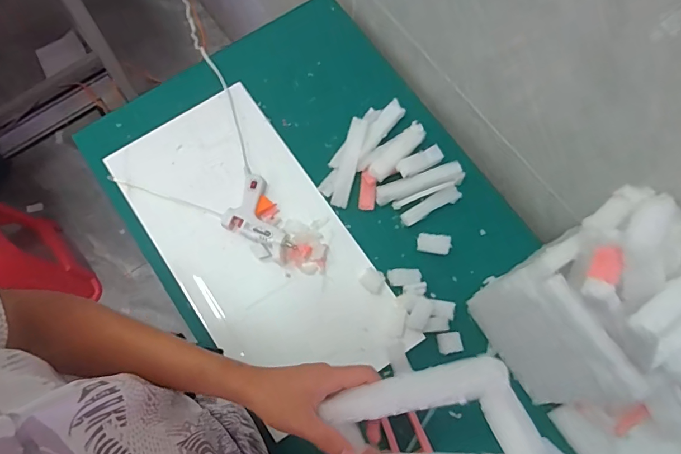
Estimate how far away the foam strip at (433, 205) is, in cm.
78.1
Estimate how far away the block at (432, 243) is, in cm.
76.5
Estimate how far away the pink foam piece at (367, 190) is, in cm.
79.1
